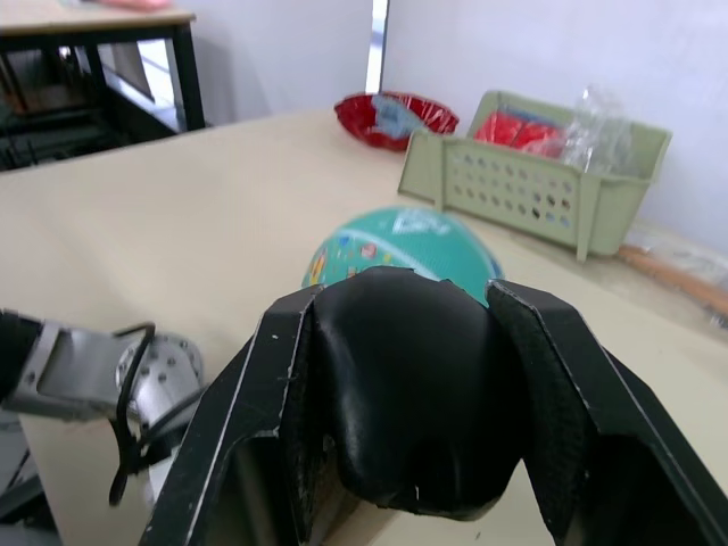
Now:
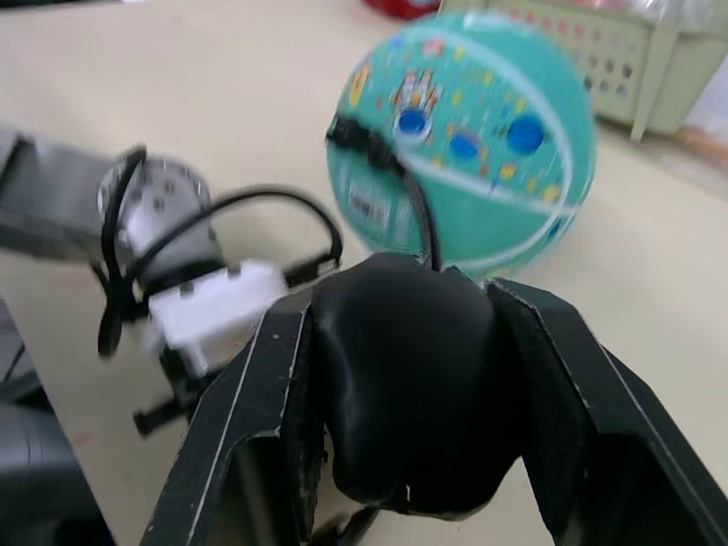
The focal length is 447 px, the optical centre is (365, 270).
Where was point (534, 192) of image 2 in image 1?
hidden
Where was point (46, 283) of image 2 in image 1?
[67, 433]
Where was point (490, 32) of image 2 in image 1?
[415, 233]
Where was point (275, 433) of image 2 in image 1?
on the gripper
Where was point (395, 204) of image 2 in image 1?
hidden
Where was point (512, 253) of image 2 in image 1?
hidden
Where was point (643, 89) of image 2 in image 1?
[580, 220]
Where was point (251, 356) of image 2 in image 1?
on the gripper
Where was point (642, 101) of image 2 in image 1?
[581, 230]
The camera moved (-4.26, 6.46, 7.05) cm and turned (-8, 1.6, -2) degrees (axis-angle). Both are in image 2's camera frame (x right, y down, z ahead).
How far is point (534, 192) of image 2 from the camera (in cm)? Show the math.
Same point in image 1: hidden, so can't triangulate
Depth ≈ 24.5 cm
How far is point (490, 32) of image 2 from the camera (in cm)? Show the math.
Same point in image 1: (415, 233)
Lens distortion: small
With the camera's turn undone = (415, 233) rotated by (8, -1.6, 2) degrees = (406, 171)
Disparity in y = 171 - 32 = 139 px
Pixels from centre = 171 - 270 = -99 px
Depth = (focal length × move down - pixels from centre × move ahead) / disparity = (447 × 6.46 - (-99) × 7.05) / 139 = (2887.62 - (-697.95)) / 139 = 3585.57 / 139 = 25.8 cm
